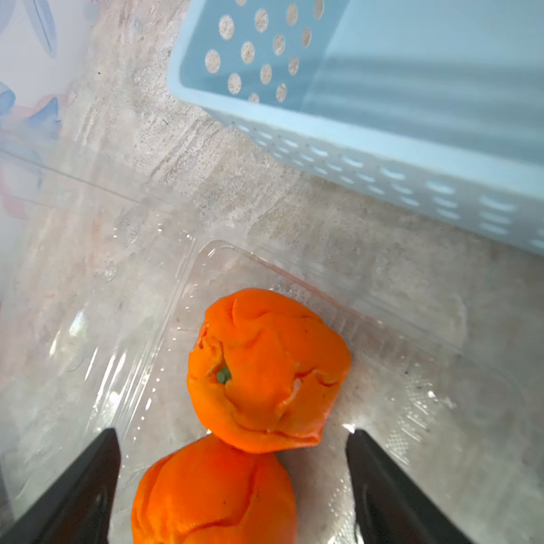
the light-blue basket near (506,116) approach depth from the gripper tips (cm): 7.0
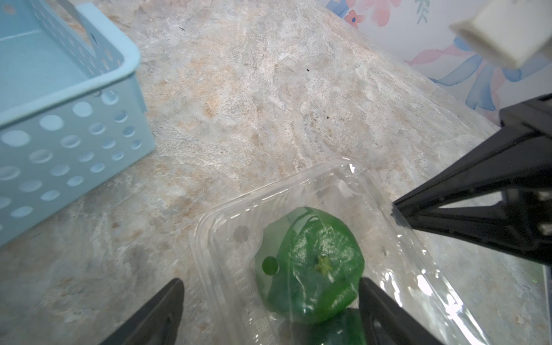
the container near (334,187) approach depth from the gripper tips (cm): 12.8
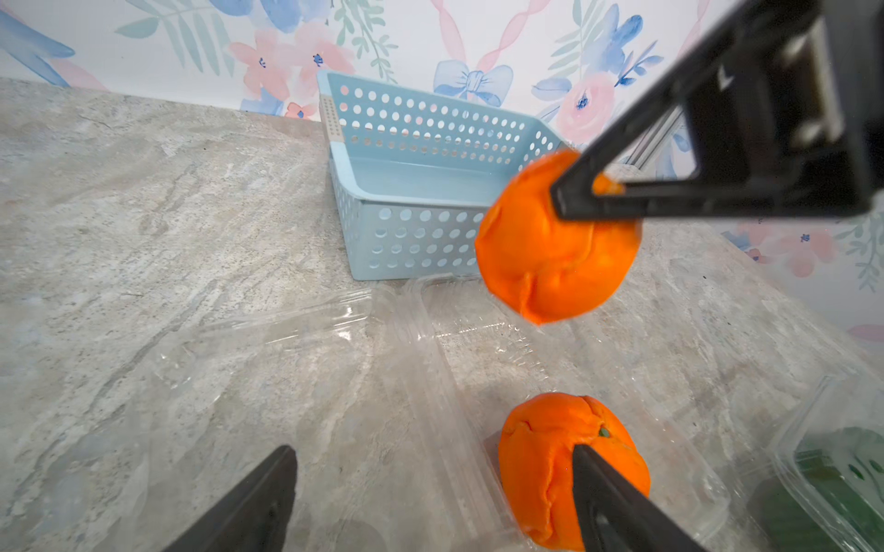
the container near (495,361) approach depth from the gripper tips (cm): 13.2
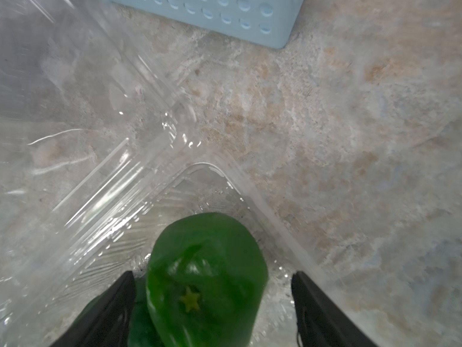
the light-blue basket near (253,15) approach depth from the gripper tips (cm): 9.9
